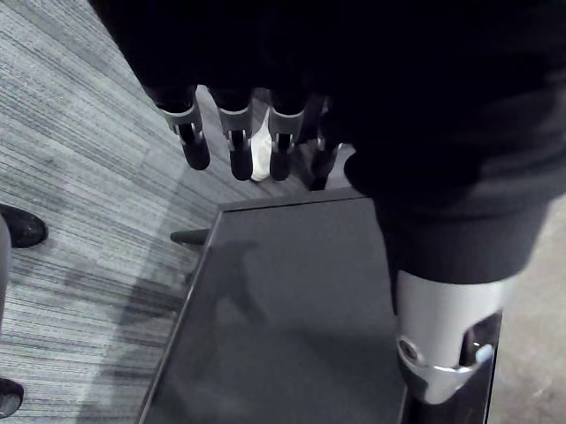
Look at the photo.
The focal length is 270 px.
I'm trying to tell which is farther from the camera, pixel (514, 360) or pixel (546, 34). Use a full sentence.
Of pixel (514, 360) and pixel (546, 34), the more remote from the camera is pixel (514, 360).
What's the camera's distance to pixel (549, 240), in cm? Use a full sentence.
The camera sees pixel (549, 240) at a depth of 15.2 centimeters.
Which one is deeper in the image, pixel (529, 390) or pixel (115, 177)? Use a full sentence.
From the camera's viewpoint, the farther of pixel (115, 177) and pixel (529, 390) is pixel (115, 177).
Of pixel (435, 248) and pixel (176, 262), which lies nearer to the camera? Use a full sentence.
Out of pixel (435, 248) and pixel (176, 262), closest to the camera is pixel (435, 248).
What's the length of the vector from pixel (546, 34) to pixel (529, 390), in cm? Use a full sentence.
The distance from pixel (546, 34) to pixel (529, 390) is 17.8 centimeters.
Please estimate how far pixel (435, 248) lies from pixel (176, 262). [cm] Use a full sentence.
The straight-line distance between pixel (435, 248) and pixel (176, 262) is 71.8 centimeters.
